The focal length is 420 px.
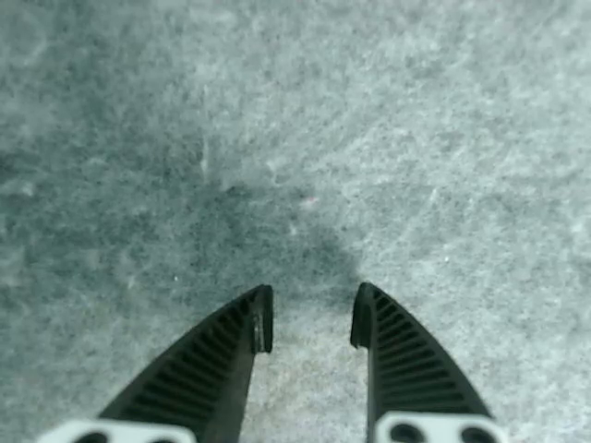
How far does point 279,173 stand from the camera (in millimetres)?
130

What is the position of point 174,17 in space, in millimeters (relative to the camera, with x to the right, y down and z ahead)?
(-39, -63, 127)

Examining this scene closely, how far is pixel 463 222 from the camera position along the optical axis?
13.0 cm

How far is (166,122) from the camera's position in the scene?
13.0 centimetres

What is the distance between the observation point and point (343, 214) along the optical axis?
13.1cm

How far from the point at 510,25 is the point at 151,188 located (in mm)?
120

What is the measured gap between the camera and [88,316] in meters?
0.135

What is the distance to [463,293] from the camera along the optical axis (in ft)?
0.433

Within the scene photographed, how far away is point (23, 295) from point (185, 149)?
0.234 ft

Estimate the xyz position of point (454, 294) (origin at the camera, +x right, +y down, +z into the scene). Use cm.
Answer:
(4.8, 2.3, 13.2)

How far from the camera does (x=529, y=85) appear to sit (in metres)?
0.126

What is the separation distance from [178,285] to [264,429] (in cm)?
5.6

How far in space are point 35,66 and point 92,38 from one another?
20mm

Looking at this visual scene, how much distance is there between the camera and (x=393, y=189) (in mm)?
130

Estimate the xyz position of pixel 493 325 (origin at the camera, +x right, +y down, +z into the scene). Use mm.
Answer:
(60, 33, 133)

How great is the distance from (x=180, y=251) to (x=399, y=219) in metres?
0.070

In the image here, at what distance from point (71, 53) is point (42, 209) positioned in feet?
0.163

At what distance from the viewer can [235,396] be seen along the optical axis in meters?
0.094
